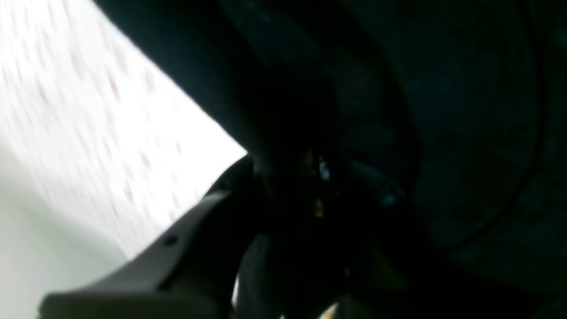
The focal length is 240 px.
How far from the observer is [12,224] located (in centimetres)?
46.4

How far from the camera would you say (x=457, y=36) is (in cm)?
7.3

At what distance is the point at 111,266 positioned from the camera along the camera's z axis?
17.77 inches

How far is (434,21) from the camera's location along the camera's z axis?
0.236ft

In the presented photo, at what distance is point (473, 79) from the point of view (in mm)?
76

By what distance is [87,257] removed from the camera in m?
0.46

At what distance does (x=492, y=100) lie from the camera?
3.06 inches

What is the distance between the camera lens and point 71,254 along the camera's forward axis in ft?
1.49

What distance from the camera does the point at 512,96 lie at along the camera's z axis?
7.6cm
